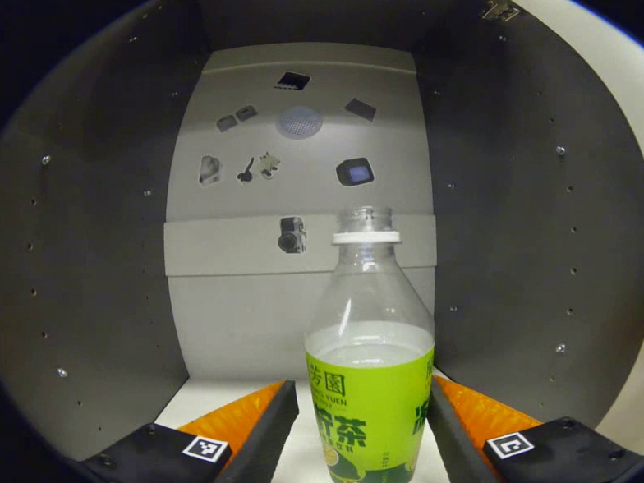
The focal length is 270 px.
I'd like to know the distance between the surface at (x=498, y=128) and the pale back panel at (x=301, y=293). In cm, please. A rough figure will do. 30 centimetres
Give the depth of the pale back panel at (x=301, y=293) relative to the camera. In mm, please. 310 millimetres
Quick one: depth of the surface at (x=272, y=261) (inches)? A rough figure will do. 12 inches
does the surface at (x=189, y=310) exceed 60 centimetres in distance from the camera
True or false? false
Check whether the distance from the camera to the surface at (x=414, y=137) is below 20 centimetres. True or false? false
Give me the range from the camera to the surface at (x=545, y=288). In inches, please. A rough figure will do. 5 inches
